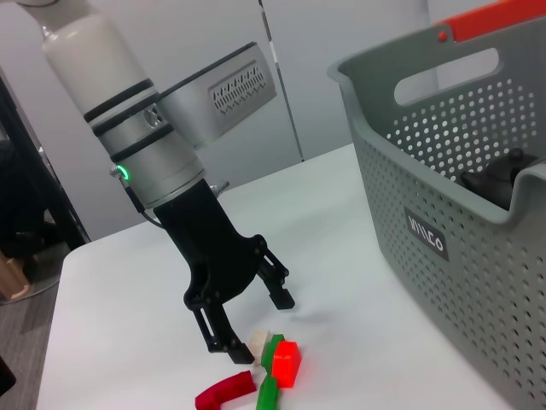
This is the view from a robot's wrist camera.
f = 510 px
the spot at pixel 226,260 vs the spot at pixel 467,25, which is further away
spot at pixel 467,25
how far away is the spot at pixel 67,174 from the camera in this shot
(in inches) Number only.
34.8
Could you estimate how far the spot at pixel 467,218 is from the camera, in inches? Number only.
11.5
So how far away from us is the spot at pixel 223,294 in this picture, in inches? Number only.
15.8
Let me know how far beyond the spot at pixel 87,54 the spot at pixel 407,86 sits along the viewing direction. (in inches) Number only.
20.0
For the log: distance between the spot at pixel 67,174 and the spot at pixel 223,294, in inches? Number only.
23.2
